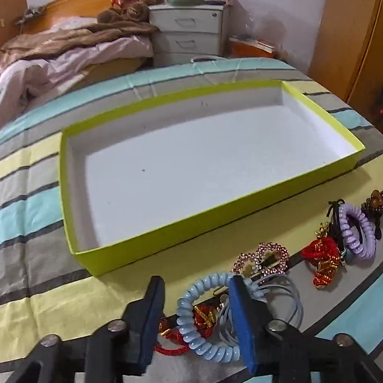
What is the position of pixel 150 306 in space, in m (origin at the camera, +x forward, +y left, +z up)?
(0.081, 0.017, -0.045)

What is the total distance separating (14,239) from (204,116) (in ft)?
0.768

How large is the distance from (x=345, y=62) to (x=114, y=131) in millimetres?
1083

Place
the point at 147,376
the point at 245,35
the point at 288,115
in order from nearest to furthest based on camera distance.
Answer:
the point at 147,376, the point at 288,115, the point at 245,35

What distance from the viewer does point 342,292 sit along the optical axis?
131 mm

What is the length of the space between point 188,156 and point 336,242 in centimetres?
14.7

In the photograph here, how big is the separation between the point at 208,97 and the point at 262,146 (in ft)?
0.293

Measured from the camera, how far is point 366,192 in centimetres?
19.4

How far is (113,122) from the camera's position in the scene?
0.225m

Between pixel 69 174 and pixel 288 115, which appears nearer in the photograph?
pixel 69 174

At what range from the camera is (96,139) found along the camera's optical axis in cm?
22.4

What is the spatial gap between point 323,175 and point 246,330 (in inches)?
6.39

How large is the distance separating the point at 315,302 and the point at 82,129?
0.258m

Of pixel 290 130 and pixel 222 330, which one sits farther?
pixel 290 130

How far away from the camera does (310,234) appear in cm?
16.3

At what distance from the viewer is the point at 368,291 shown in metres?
0.127

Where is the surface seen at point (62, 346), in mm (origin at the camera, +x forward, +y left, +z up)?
(56, 46, -52)

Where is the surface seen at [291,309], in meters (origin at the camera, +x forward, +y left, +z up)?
(0.126, -0.067, -0.077)

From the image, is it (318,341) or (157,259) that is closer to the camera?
(318,341)

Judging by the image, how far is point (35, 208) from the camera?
17.7 centimetres

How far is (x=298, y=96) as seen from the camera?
257 mm

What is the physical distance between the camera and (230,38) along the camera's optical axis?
124.6cm

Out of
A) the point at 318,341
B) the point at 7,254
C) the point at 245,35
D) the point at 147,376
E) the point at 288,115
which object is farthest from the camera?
the point at 245,35
